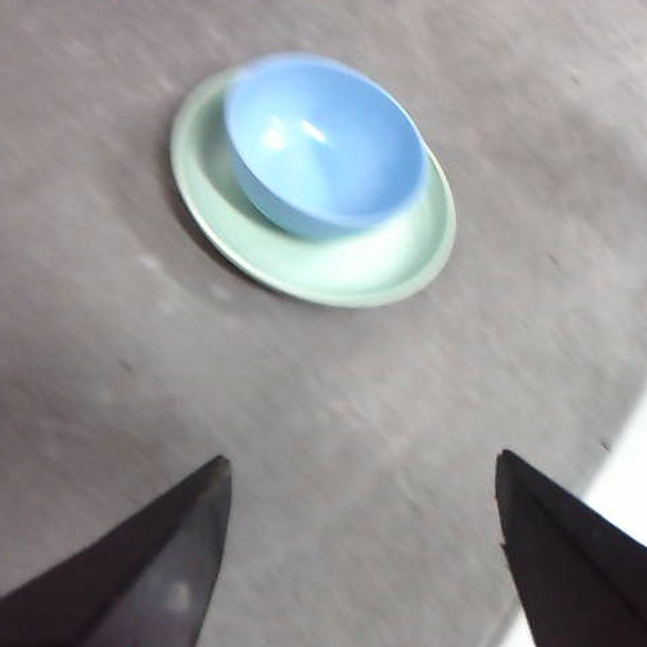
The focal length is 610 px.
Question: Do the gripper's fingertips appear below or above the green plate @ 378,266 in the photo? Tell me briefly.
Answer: The gripper's fingertips appear below the green plate @ 378,266 in the photo.

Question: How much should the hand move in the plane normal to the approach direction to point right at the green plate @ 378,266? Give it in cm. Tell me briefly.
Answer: Move 0.8cm right and 4.1cm down.

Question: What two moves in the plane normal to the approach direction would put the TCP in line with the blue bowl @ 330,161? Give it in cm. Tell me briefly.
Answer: Shift 2.7cm left and 2.6cm up.

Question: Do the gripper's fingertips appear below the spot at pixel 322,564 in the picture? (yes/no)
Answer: No.

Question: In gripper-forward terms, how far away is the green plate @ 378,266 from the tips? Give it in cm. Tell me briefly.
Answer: 31.3cm more.

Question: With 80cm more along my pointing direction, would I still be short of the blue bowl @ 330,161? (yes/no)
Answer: No.

